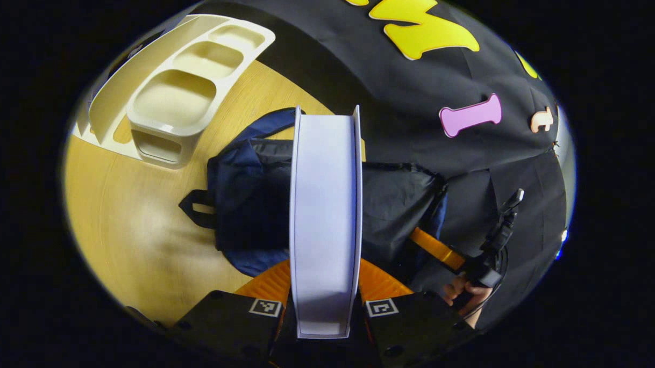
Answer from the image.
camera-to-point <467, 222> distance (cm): 56.7
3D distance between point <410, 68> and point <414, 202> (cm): 41.4
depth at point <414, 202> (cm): 24.4
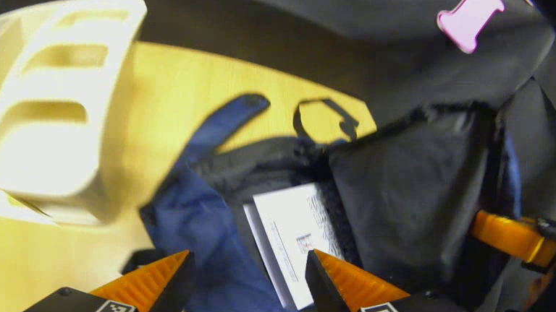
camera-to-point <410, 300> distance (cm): 6.6
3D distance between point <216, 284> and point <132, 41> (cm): 29.8
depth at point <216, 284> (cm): 21.0
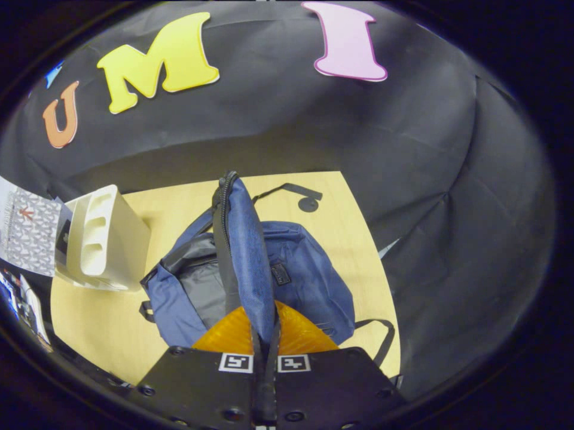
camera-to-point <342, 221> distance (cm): 50.9
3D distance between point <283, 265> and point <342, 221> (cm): 22.9
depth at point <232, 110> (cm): 39.8
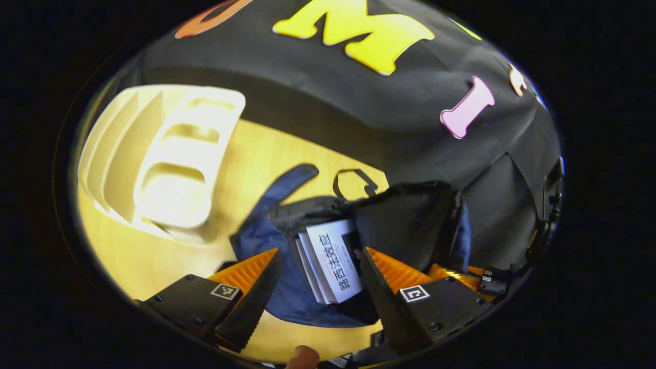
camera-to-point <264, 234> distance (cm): 24.1
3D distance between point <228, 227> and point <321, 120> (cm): 39.5
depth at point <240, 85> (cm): 30.7
